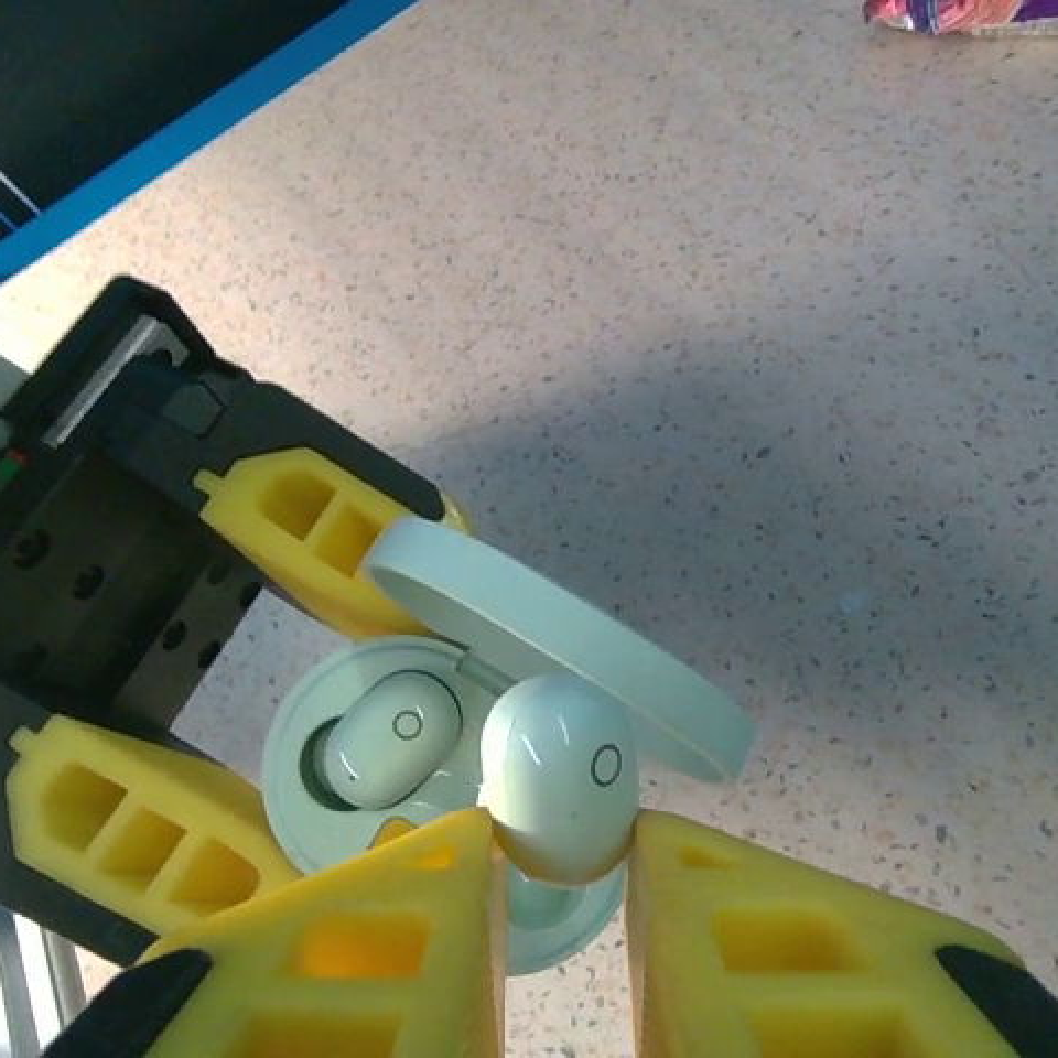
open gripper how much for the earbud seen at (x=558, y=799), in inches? 0.6
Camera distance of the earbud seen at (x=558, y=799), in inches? 3.2
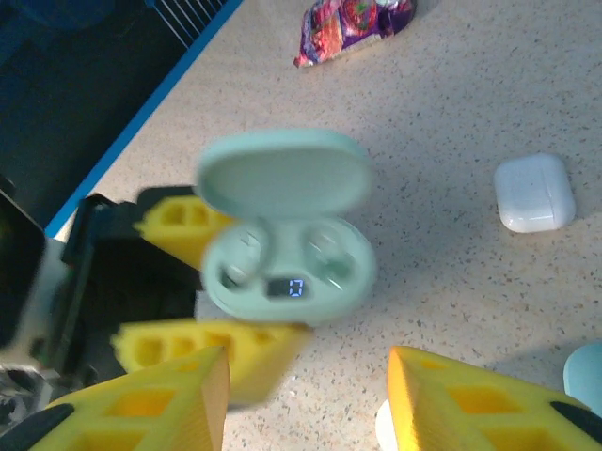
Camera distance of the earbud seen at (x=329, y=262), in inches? 5.1
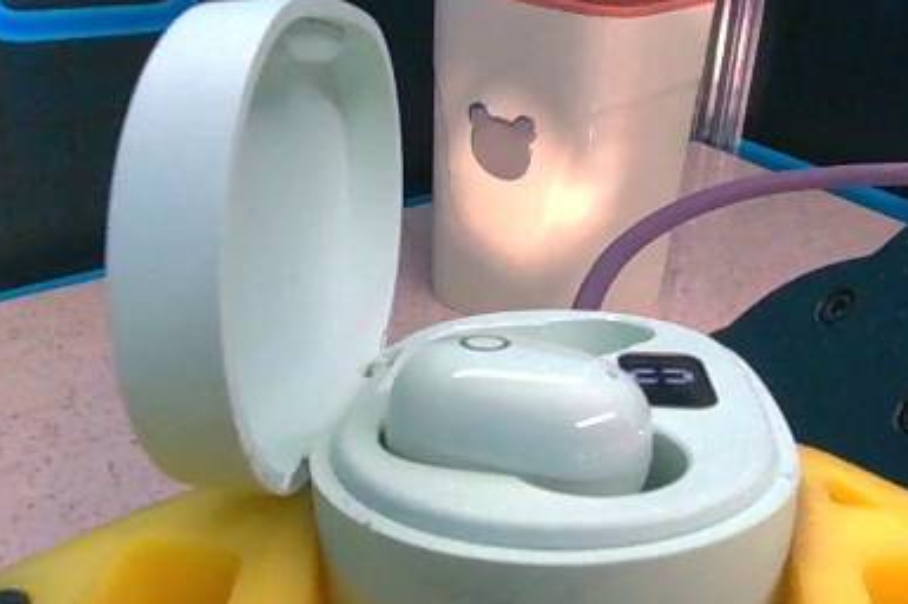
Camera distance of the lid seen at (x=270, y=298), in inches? 3.1
